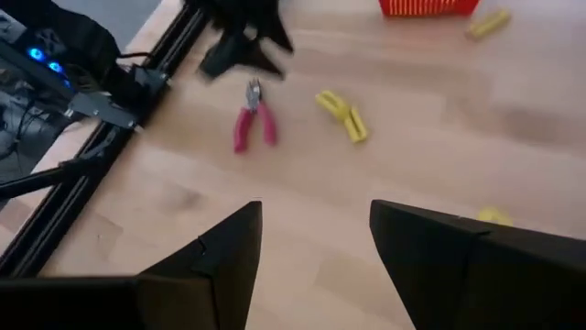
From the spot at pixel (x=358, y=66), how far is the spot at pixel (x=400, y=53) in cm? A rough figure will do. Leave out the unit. 6
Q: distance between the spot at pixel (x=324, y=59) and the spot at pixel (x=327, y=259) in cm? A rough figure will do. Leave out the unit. 31
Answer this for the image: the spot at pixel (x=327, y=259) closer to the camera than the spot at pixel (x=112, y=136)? yep
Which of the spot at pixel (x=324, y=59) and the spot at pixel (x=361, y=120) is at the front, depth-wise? spot at pixel (x=361, y=120)
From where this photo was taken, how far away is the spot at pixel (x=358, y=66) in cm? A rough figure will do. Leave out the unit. 45
